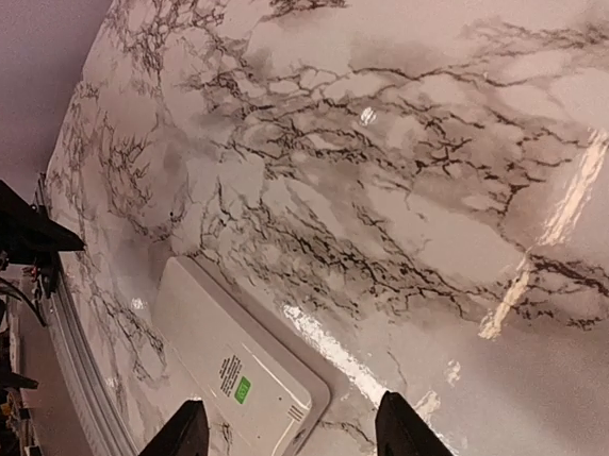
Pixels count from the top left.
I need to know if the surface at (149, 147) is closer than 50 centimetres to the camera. Yes.
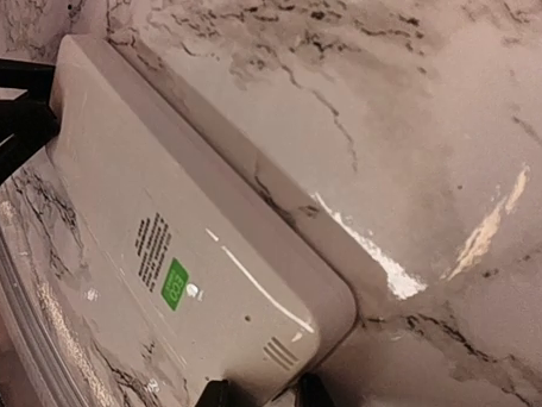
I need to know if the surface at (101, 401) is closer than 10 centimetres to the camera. No.
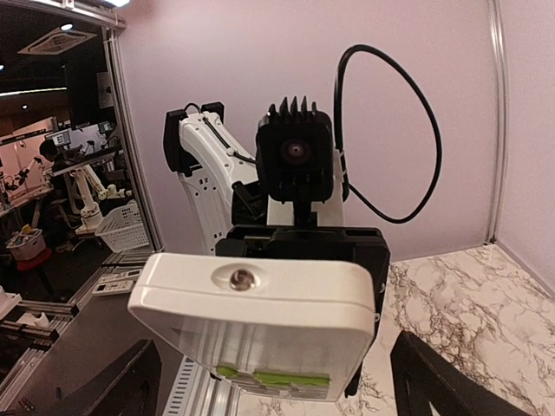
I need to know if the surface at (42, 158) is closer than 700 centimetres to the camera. Yes.
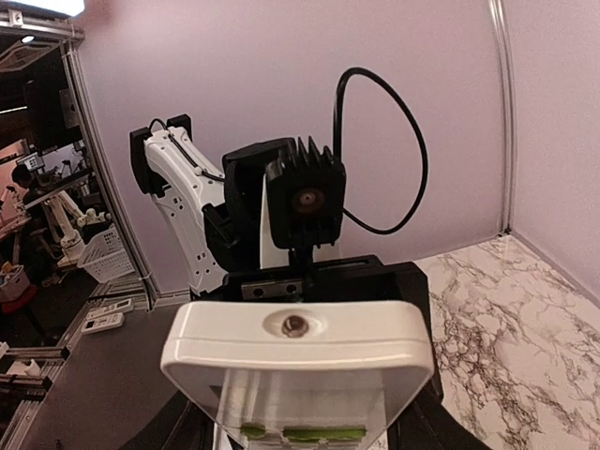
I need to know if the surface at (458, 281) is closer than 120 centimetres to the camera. Yes.
